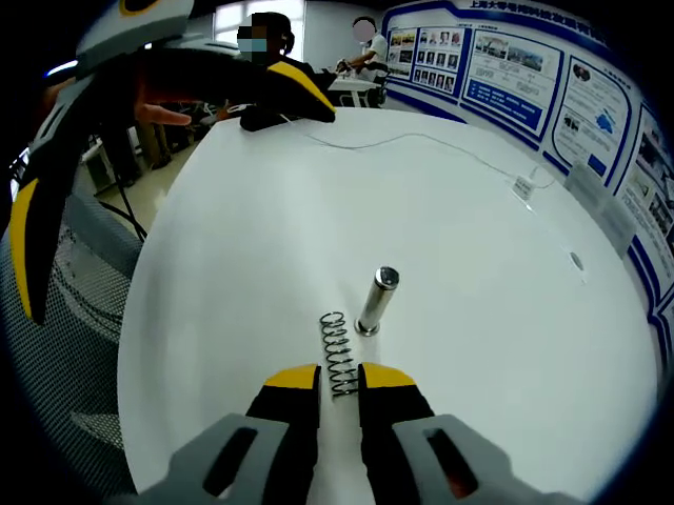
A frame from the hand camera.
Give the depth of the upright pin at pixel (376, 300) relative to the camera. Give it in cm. About 10.7 centimetres.
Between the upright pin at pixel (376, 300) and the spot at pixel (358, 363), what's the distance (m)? About 0.048 metres.
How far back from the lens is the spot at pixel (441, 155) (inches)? About 14.4 inches.
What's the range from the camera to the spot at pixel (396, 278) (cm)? About 9.9 centimetres.
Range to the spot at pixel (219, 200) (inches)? About 8.9 inches.
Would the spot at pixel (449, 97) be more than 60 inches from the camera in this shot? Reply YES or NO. YES.
